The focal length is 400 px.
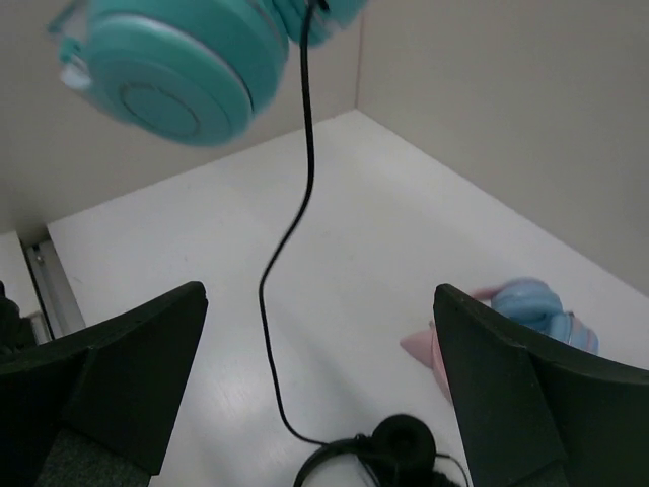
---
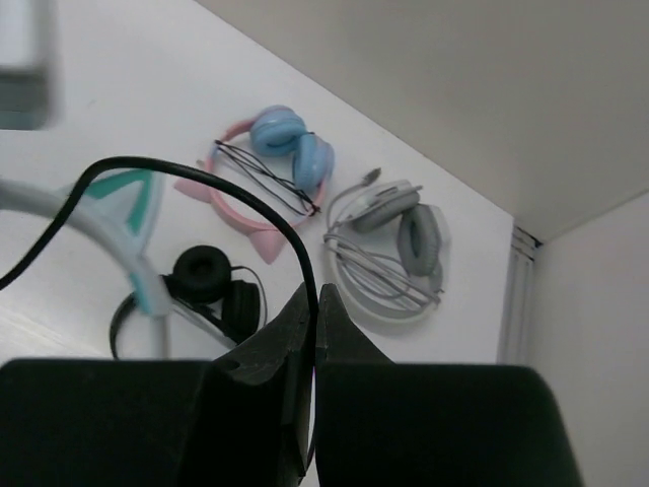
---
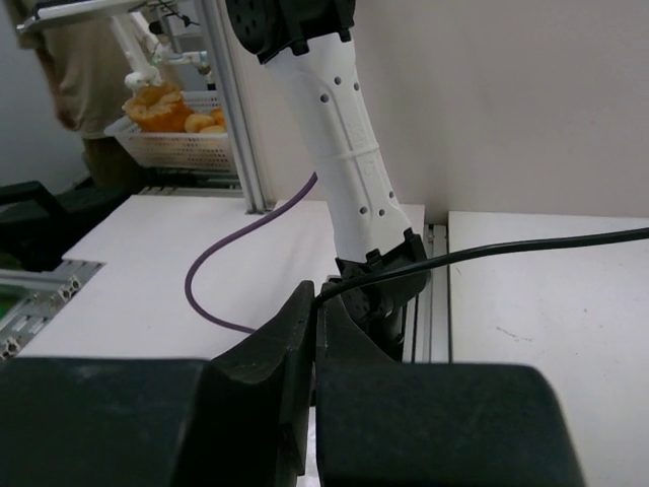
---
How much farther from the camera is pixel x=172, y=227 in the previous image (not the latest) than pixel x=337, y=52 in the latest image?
20.1 cm
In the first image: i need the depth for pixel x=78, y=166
64.4 cm
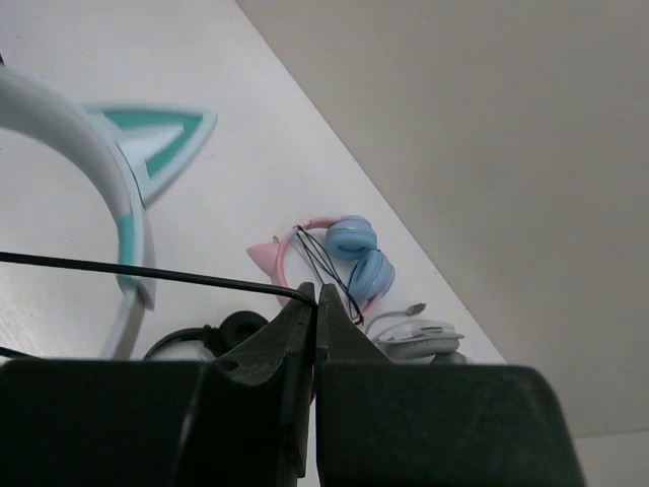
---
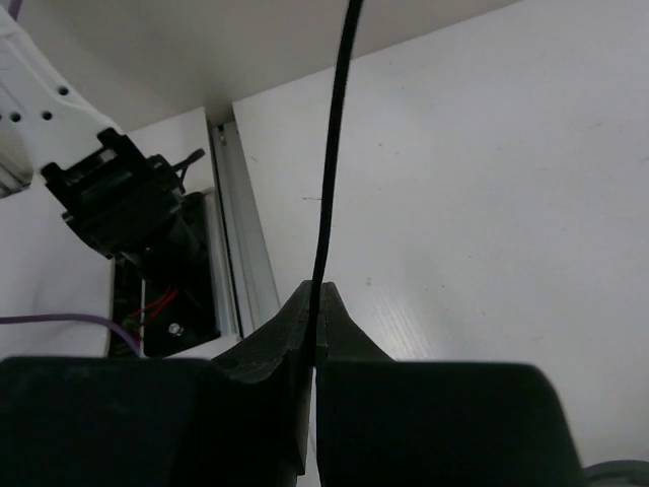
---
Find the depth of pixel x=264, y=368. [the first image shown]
50.7 cm
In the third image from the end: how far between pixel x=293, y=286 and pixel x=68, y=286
35.7 cm
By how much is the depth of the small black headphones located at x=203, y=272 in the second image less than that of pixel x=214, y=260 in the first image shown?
15.5 cm
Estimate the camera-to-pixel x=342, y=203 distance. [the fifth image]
42.5 cm
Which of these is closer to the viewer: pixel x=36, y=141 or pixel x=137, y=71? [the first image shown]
pixel x=137, y=71
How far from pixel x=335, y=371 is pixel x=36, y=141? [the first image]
54.6 cm
